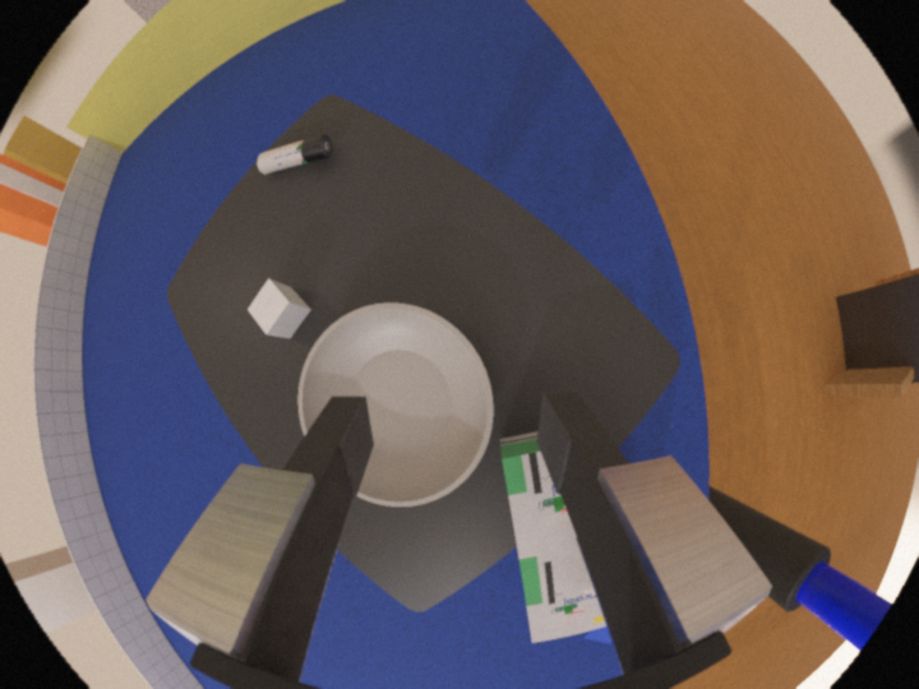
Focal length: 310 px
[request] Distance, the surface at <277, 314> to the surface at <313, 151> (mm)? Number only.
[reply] 139
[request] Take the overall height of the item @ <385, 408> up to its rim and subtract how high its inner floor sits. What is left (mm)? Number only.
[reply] 24
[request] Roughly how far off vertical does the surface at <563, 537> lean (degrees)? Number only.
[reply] 90
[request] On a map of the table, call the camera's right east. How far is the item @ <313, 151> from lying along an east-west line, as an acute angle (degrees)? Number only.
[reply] 2
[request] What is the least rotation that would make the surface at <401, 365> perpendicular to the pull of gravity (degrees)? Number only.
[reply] 0
